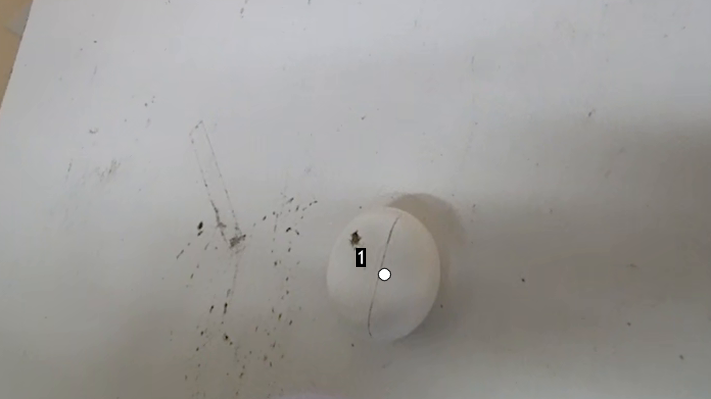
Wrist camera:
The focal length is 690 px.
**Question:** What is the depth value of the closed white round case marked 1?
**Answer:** 10.3 inches.

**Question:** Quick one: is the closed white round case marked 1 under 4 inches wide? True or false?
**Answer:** True.

